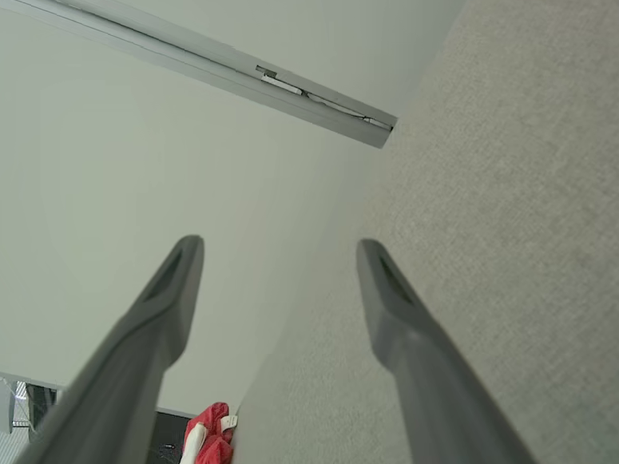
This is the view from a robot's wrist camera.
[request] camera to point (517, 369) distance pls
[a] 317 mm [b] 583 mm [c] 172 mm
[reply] [c] 172 mm
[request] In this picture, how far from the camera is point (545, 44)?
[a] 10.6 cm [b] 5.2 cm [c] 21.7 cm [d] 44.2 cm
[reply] [c] 21.7 cm
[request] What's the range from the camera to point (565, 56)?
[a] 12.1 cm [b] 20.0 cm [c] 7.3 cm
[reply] [b] 20.0 cm
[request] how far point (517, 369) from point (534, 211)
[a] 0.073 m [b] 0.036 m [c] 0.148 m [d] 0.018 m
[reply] [a] 0.073 m
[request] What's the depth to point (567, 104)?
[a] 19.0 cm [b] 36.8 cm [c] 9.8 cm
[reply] [a] 19.0 cm
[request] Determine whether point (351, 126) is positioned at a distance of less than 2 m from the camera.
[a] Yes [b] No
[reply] [a] Yes
